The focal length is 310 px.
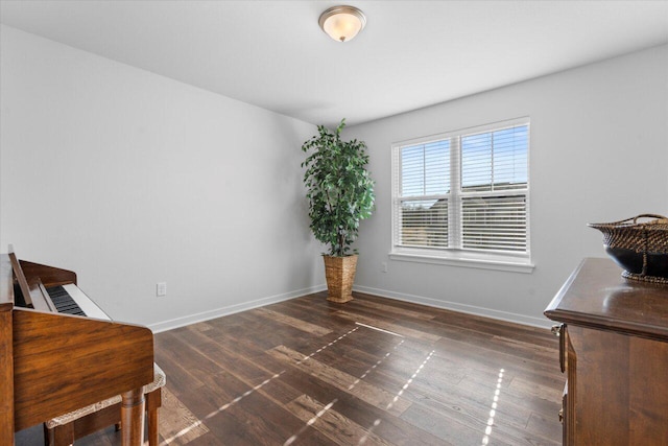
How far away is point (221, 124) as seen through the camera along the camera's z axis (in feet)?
11.1

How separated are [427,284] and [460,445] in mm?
2400

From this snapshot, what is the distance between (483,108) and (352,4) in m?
2.02

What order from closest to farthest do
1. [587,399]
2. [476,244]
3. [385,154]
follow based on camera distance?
[587,399], [476,244], [385,154]

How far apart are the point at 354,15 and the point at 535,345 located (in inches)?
113

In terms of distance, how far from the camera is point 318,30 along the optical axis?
224 centimetres

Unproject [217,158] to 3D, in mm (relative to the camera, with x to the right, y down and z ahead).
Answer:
(-1262, -702, 3369)

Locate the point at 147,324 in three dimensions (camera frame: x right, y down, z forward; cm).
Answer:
(-173, 94, 288)

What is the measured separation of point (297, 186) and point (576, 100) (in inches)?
122

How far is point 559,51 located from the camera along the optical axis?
2516mm

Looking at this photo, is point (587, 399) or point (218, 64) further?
point (218, 64)

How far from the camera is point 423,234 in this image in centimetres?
394

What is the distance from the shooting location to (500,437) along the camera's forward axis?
4.99ft

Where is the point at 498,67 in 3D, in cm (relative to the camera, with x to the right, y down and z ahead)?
(146, -139, 277)

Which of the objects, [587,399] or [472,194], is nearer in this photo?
[587,399]

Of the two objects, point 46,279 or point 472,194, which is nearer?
point 46,279

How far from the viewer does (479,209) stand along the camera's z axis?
347 cm

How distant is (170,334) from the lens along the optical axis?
2.85 metres

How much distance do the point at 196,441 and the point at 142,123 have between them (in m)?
2.59

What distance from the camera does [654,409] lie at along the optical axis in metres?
0.66

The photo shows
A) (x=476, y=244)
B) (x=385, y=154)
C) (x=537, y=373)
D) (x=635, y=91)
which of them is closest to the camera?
(x=537, y=373)

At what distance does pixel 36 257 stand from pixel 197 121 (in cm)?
177

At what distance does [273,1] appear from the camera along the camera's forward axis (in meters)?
1.95
